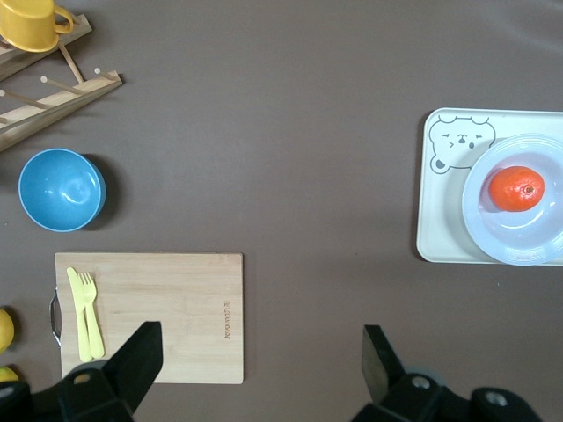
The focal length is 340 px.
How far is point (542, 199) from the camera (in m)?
0.591
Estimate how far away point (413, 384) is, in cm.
10.5
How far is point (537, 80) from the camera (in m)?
0.579
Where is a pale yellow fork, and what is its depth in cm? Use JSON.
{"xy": [89, 287], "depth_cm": 59.6}
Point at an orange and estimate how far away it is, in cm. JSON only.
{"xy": [516, 188], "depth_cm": 54.3}
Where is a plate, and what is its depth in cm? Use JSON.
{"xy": [526, 237], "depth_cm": 59.8}
